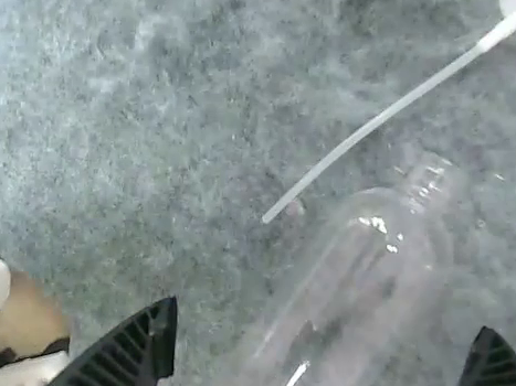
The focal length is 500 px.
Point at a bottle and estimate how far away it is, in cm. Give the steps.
Pixel: (374, 269)
Edge pixels: (293, 271), (390, 347)
Apparent span = √((390 - 293)² + (347 - 271)²) = 123 px
Actual span ≈ 4.6 cm
Depth = focal length × actual span / apparent span = 500 × 4.6 / 123 = 18.7 cm
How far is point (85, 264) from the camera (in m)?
0.196
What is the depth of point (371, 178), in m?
0.179
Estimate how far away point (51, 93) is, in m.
0.190
